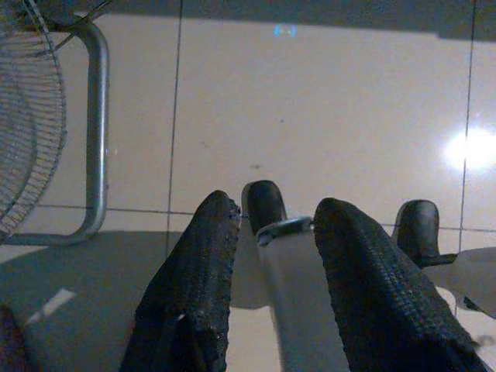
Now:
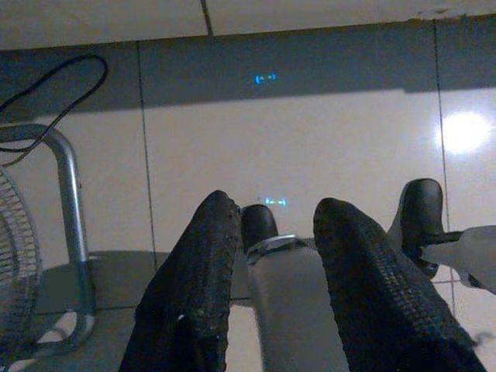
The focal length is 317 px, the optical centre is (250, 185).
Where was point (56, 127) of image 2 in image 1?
[93, 19]
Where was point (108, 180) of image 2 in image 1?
[137, 84]
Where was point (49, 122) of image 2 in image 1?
[87, 13]
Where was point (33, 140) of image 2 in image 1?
[69, 31]
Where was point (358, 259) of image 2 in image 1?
on the gripper
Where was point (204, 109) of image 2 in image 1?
[241, 29]
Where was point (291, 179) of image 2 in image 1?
[316, 109]
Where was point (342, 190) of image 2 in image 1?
[365, 127]
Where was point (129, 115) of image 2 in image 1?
[166, 23]
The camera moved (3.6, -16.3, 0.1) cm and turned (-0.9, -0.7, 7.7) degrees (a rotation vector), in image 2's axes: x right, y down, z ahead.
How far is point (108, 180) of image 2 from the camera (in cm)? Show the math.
In image 1: (137, 84)
Lens distortion: small
Without the rotation = (137, 84) rotated by (0.9, 0.7, -7.7) degrees = (128, 95)
Shift in y = 95 - 180 = -85 px
Pixels from centre = 95 - 185 = -90 px
Depth = (focal length · move down - pixels from centre · move ahead) / shift = (317 · (-16.3) - (-90) · 0.1) / (-85) = (-5167.1 - (-9)) / (-85) = -5158.1 / (-85) = 60.7 cm
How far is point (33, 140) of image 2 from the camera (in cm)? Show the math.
In image 1: (69, 31)
Lens distortion: small
Without the rotation = (69, 31) rotated by (0.9, 0.7, -7.7) degrees = (54, 51)
Shift in y = 51 - 140 = -89 px
Pixels from centre = 51 - 185 = -134 px
Depth = (focal length · move down - pixels from centre · move ahead) / shift = (317 · (-16.3) - (-134) · 0.1) / (-89) = (-5167.1 - (-13.4)) / (-89) = -5153.7 / (-89) = 57.9 cm
